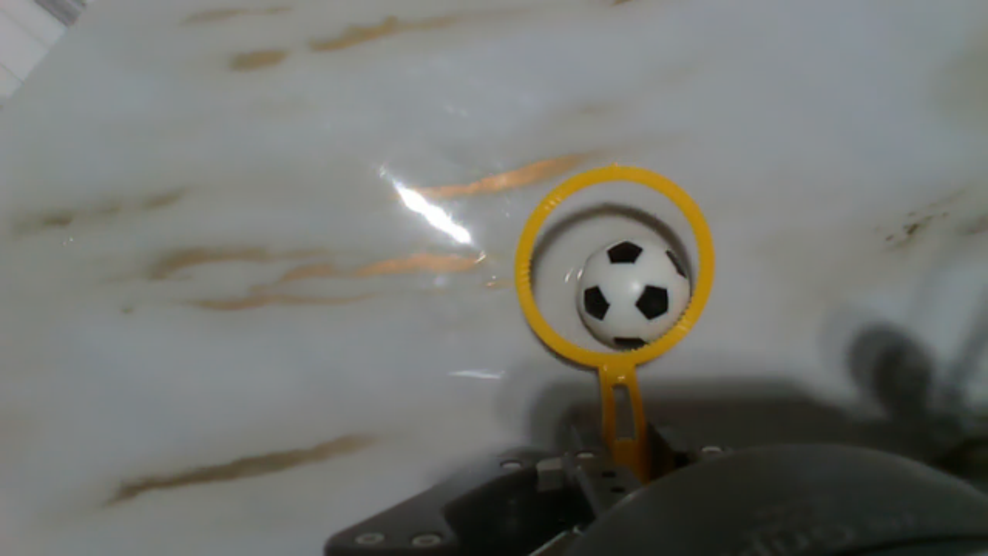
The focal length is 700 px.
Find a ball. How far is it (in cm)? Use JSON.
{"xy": [633, 301], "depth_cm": 20.8}
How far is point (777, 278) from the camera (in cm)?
24.3
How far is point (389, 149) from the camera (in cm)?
24.3
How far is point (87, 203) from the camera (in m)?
0.241
